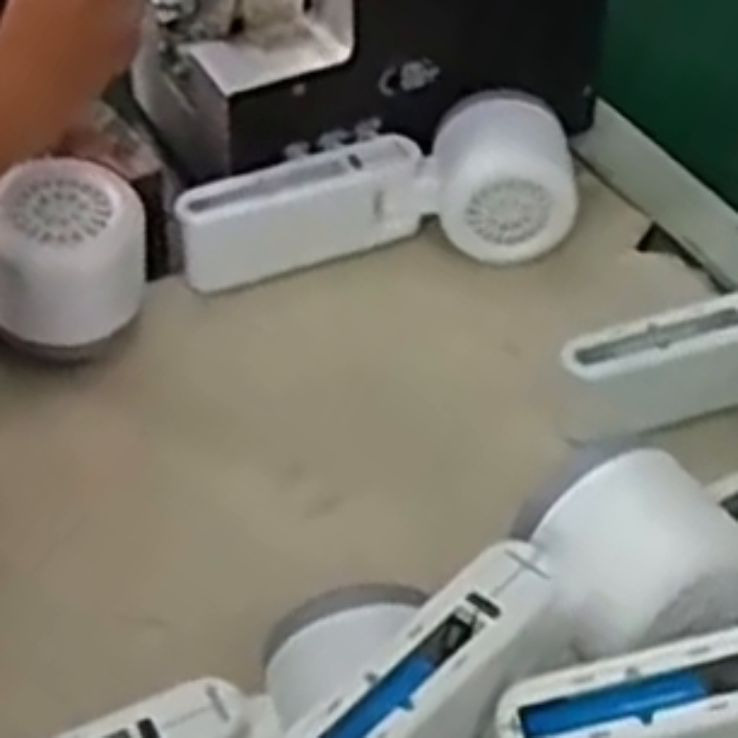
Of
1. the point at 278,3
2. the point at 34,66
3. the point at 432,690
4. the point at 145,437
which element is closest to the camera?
the point at 432,690

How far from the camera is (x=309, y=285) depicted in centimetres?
62.8

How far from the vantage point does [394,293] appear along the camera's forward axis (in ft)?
2.078

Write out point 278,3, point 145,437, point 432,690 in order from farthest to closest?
point 278,3 > point 145,437 > point 432,690

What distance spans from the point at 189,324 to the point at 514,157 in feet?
0.479

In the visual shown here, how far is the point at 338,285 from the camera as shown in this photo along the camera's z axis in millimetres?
630

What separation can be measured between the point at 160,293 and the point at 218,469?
0.099 meters

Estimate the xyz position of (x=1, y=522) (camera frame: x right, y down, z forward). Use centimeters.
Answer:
(-11.7, 4.8, 50.0)

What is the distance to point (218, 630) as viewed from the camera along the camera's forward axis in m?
0.512

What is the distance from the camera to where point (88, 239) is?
54.3 cm

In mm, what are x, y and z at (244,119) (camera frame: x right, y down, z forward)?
(-48, -98, 596)

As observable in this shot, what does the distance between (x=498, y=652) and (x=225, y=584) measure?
0.147m

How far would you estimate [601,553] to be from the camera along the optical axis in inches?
16.93

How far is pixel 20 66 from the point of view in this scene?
48.1 cm

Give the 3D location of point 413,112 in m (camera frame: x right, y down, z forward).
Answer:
(0.018, -0.106, 0.624)

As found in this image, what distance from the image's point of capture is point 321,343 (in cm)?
60.4

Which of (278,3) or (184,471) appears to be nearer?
(184,471)

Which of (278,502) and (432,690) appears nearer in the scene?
(432,690)

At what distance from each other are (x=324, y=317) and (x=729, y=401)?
0.542 feet

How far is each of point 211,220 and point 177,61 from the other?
7.4cm

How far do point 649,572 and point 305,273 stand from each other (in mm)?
248

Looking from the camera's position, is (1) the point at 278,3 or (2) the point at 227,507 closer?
(2) the point at 227,507

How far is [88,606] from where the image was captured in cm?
49.9
